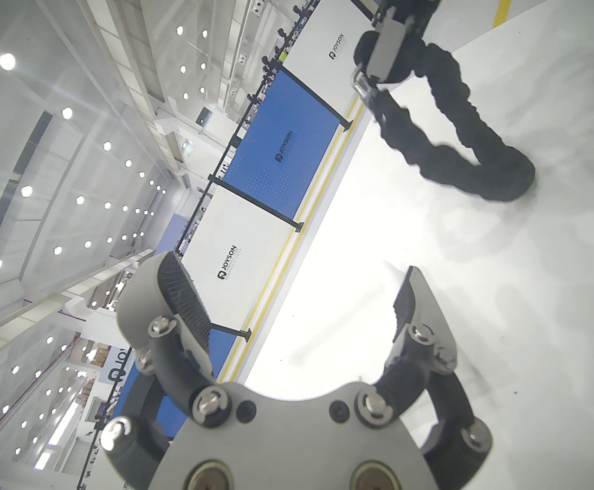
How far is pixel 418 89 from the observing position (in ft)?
1.570

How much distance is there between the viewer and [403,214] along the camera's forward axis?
36.6 centimetres

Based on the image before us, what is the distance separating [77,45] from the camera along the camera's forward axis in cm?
266.6

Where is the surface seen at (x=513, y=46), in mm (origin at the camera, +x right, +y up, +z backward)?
(355, 336, -301)

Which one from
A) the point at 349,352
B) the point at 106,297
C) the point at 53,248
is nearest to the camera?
the point at 349,352

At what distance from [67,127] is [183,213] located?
9.705 ft

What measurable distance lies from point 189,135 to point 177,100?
0.944 m

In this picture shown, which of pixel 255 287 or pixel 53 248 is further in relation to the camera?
pixel 53 248

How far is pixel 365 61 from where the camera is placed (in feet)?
0.657

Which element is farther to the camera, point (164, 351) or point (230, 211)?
point (230, 211)

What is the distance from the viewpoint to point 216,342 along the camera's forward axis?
2585 mm

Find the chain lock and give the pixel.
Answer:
[497,182]

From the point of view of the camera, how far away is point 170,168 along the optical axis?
5809mm

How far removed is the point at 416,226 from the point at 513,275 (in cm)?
14.6

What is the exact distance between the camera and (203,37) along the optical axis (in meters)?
4.889

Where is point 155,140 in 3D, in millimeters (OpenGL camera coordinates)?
(-3507, 2891, -5412)

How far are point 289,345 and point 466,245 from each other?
37.1 cm

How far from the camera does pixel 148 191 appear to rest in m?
5.685
